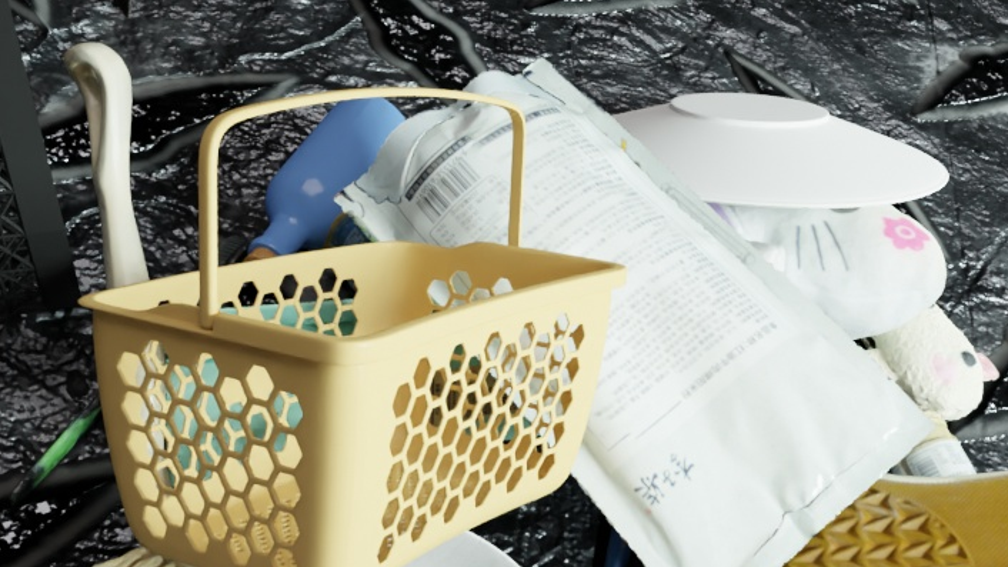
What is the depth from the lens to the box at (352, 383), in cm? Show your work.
Edge pixels: (123, 395), (586, 395)
Actual size parallel to the image plane ≈ 21.7 cm
Size in the image = 586 - 123 = 463 px
Focal length ≈ 1310 px
Distance from the camera = focal length * actual size / size in the image = 1310 * 21.7 / 463 = 61.4 cm
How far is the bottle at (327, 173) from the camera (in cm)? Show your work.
Edge pixels: (369, 98), (271, 255)
Actual size parallel to the image plane ≈ 9.9 cm
Size in the image = sqrt((369 - 271)^2 + (255 - 98)^2) = 185 px
Distance from the camera = focal length * actual size / size in the image = 1310 * 9.9 / 185 = 70.1 cm
